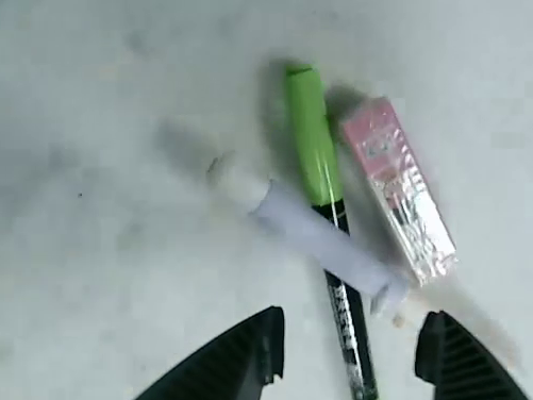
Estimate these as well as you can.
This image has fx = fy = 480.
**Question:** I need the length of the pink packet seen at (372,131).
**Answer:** 64 mm

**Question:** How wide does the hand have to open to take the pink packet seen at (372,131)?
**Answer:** 17 mm

